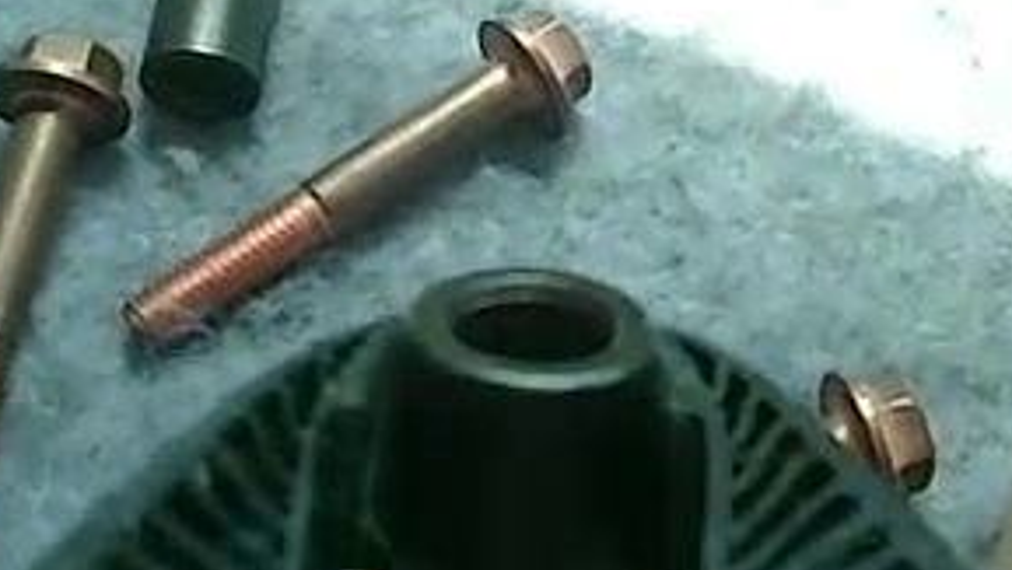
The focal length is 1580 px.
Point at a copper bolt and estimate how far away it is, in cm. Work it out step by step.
Position in the image: (537, 75)
Opposite edges: (180, 262), (578, 49)
Size in the image = √((578 − 180)² + (262 − 49)²) = 451 px
Actual size ≈ 6.4 cm
Distance from the camera = focal length × actual size / size in the image = 1580 × 6.4 / 451 = 22.4 cm
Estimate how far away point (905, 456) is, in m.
0.20
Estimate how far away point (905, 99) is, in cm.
25.3
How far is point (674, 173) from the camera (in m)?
0.24
